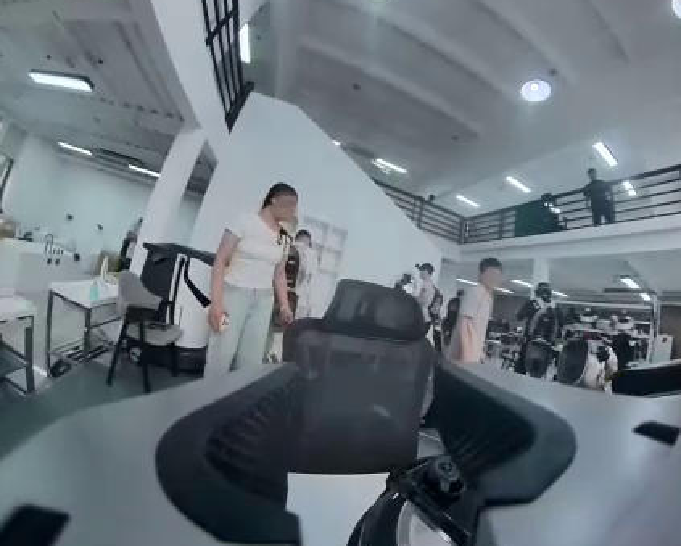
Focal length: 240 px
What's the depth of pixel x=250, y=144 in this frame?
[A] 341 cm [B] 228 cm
A
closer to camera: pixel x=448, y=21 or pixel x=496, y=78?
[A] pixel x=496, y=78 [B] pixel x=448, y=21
B
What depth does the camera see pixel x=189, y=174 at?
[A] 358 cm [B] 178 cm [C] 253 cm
C
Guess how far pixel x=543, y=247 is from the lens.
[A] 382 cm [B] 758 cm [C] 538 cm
A
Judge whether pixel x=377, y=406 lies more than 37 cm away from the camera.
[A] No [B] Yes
B
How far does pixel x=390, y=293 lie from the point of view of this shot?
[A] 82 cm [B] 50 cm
A
